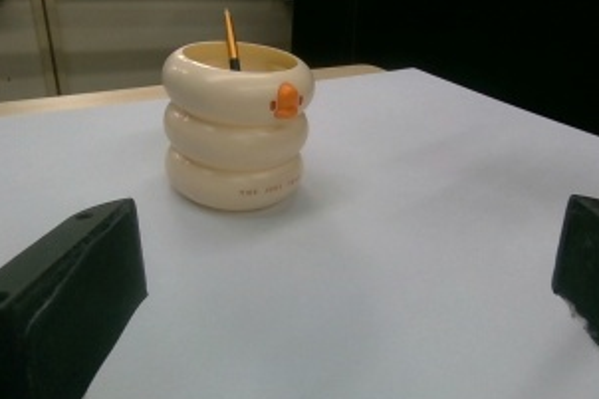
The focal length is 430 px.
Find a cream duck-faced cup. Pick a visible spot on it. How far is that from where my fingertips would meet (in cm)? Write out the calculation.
Where the fingertips would meet: at (342, 213), depth ≈ 11.4 cm
Cream duck-faced cup: at (233, 120), depth ≈ 26.5 cm
Ahead = object depth - fingertip depth = 26.5 - 11.4 = 15.1 cm
Right of the fingertips ≈ -5.4 cm
Down from the fingertips ≈ -4.7 cm
Straight-line distance = √(ahead² + right² + down²) = √(15.1² + (-5.4)² + (-4.7)²) = 16.7 cm
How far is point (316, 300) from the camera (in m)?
0.241
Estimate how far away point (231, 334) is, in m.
0.214
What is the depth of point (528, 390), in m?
0.207
